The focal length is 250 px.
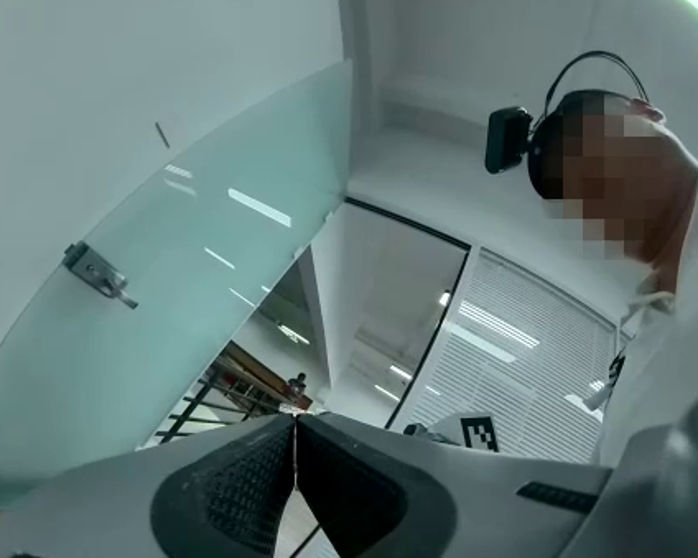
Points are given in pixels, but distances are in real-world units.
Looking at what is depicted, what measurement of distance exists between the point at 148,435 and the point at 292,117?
5.216 ft

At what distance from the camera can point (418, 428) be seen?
25.1cm

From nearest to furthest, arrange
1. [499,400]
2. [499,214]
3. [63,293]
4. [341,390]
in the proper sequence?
[63,293] < [499,400] < [499,214] < [341,390]

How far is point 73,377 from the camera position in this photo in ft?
1.324

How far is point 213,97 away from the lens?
2.012 ft

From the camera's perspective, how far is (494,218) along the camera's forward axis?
5.226 ft

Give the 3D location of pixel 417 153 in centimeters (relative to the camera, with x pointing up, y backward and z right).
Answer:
(98.6, -190.8, 56.4)

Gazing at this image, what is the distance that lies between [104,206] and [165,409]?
0.948 metres

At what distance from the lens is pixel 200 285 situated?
2.693ft

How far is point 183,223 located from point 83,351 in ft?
1.618

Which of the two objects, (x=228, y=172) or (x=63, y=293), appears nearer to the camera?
(x=63, y=293)

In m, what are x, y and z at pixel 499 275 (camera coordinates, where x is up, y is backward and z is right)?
(0.027, -1.396, 0.874)

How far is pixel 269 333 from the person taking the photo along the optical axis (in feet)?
14.140

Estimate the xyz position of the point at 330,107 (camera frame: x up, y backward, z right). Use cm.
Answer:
(85.4, -112.1, -6.1)

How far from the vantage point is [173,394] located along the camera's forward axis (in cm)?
88.6

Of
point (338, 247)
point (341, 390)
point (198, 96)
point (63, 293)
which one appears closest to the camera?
point (63, 293)

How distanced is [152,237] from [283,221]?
687mm

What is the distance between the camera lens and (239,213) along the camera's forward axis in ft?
2.869

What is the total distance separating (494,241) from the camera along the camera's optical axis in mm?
1498

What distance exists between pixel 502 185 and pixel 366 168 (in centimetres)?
103.2

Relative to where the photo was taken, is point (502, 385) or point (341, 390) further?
point (341, 390)

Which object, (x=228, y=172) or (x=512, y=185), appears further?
(x=512, y=185)

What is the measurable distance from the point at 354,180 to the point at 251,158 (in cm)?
101.4
